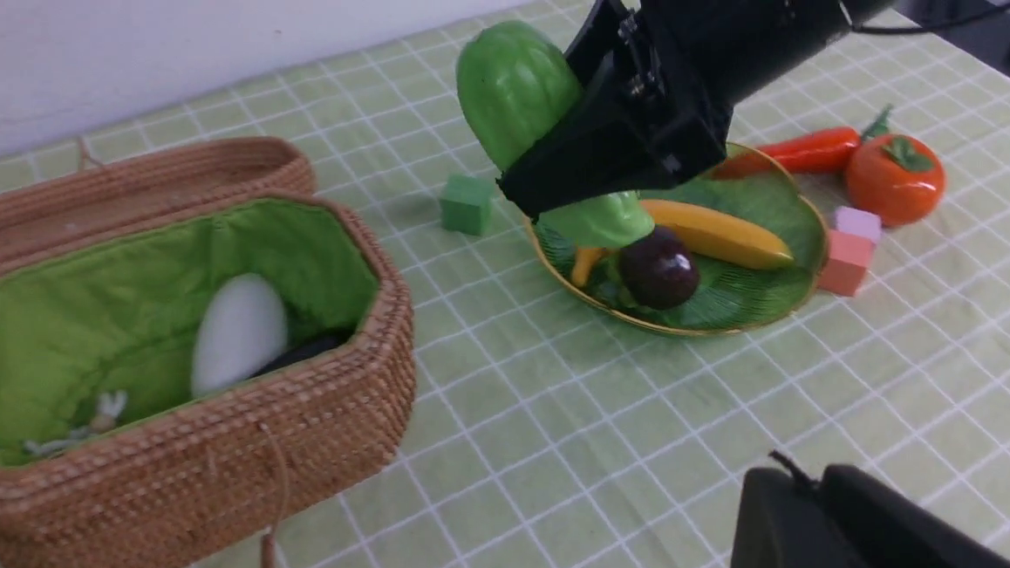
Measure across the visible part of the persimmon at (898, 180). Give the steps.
Physical size ~ 8.2 cm
Opposite edges: (855, 152), (936, 206)
Size in the image = sqrt((936 - 855)**2 + (206 - 152)**2) = 97 px
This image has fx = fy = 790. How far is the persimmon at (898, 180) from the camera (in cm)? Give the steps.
Distance = focal length * physical size / size in the image = 790 * 8.2 / 97 = 66.8 cm
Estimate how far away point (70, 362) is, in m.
0.493
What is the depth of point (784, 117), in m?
0.824
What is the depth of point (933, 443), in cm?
57.8
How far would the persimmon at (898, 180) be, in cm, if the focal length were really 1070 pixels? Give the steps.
Distance = focal length * physical size / size in the image = 1070 * 8.2 / 97 = 90.5 cm
